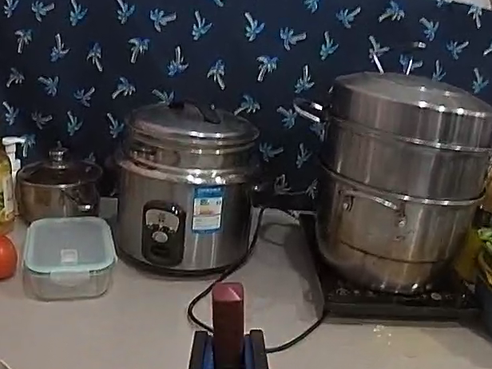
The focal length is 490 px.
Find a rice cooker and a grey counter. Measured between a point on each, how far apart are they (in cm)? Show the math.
Rice cooker: at (192, 190), depth ~ 76.6 cm
Grey counter: at (148, 346), depth ~ 65.8 cm
Difference across the image ~ 22.7 cm
Depth difference = 76.6 - 65.8 = 10.8 cm
Distance = sqrt(difference across the image**2 + depth difference**2) = sqrt(22.7**2 + 10.8**2) = 25.1 cm
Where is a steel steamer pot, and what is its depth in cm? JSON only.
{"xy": [411, 178], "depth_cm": 67.2}
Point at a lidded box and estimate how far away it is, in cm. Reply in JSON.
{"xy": [69, 258], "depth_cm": 73.1}
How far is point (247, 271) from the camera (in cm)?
88.7
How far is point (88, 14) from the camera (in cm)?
93.4
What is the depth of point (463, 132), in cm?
64.0
